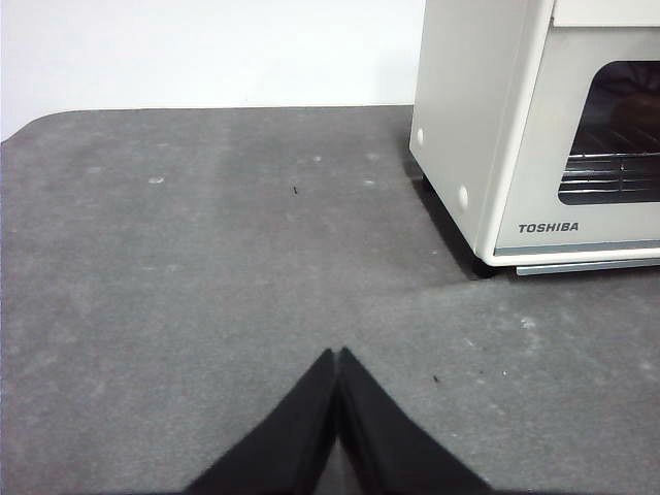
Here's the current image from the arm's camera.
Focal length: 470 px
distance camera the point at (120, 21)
It's 62.0 cm away.

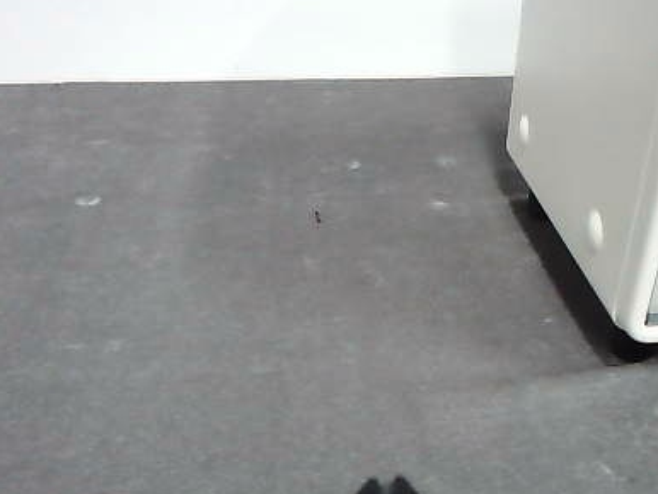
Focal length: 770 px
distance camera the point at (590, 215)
It's 34.5 cm away.

